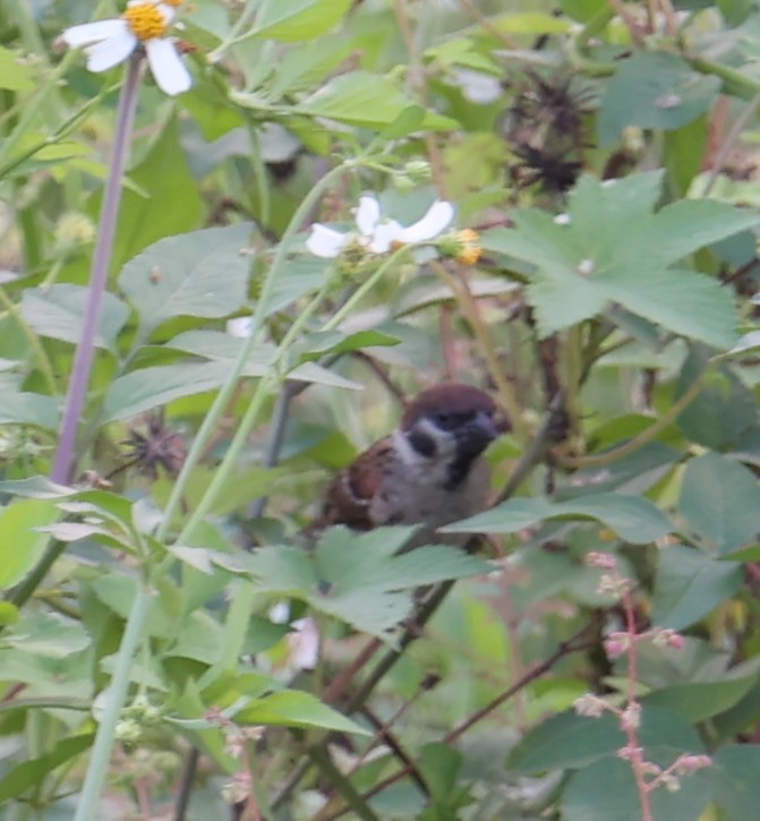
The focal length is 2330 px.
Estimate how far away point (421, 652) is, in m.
0.66
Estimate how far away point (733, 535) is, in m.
0.53
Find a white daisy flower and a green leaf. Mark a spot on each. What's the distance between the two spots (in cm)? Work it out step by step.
White daisy flower: at (380, 230), depth ~ 47.7 cm
Green leaf: at (352, 578), depth ~ 49.2 cm
Difference in the image plane ~ 7.3 cm
Depth difference = 49.2 - 47.7 = 1.5 cm
Total distance = sqrt(difference in the image plane**2 + depth difference**2) = sqrt(7.3**2 + 1.5**2) = 7.5 cm
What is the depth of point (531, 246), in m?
0.50
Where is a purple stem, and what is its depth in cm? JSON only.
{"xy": [97, 275], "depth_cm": 46.0}
